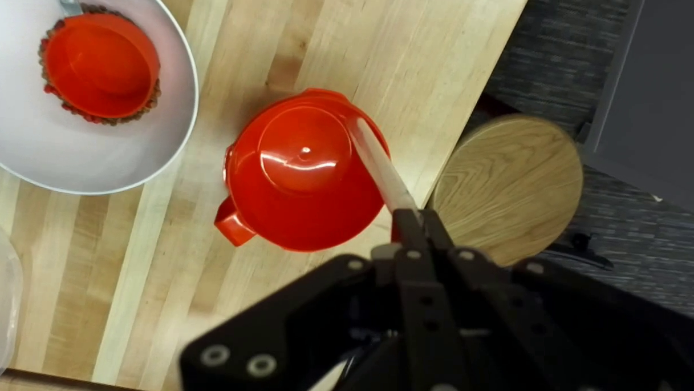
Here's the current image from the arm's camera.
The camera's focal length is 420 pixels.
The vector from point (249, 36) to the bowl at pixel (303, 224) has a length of 183 millimetres.
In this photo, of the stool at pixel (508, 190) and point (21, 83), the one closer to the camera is point (21, 83).
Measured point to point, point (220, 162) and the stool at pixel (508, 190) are 617 millimetres apart.
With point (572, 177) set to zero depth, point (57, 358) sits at -383 millimetres.
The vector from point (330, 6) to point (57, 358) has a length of 480 millimetres.
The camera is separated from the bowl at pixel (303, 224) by 417 millimetres.
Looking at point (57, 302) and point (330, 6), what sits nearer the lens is point (330, 6).
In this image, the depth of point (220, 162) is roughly 417 millimetres.
